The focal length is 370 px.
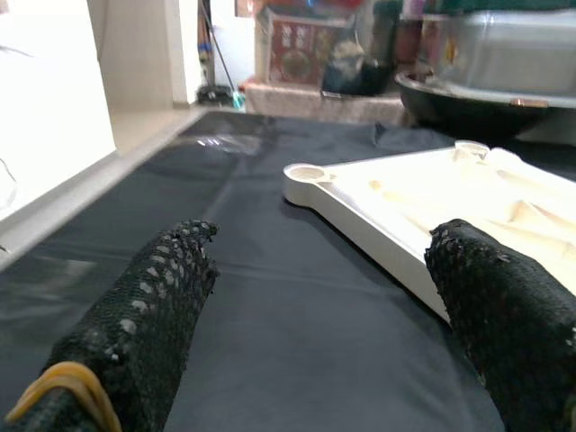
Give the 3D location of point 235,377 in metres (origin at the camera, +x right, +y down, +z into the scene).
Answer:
(-0.035, 0.109, 0.244)

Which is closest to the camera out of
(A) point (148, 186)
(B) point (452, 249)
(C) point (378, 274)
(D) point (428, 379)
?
(B) point (452, 249)

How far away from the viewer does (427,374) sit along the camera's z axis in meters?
0.254

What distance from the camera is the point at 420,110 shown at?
2.788 feet

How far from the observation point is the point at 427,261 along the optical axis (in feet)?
0.339

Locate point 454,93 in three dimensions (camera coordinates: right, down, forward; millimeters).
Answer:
(342, -247, 749)

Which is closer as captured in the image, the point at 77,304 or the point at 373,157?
the point at 77,304

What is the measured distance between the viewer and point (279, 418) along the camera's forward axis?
22.1 cm

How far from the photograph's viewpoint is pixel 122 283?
0.069 m

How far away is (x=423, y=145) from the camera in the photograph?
696mm

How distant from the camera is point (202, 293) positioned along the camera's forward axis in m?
0.091

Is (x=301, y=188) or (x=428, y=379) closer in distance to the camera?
(x=428, y=379)

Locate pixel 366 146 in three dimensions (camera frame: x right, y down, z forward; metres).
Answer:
(0.144, -0.124, 0.673)

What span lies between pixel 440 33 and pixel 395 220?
0.716 metres

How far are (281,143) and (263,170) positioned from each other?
0.129m

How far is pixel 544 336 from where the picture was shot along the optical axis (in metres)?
0.061

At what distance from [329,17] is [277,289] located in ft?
3.165

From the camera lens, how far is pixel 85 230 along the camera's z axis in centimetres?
37.9

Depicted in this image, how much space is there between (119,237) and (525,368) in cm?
37.5

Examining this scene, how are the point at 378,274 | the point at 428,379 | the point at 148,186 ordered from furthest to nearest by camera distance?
the point at 148,186 → the point at 378,274 → the point at 428,379

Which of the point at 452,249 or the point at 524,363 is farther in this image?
the point at 452,249

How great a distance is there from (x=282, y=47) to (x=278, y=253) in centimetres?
91.2

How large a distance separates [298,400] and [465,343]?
6.93 inches
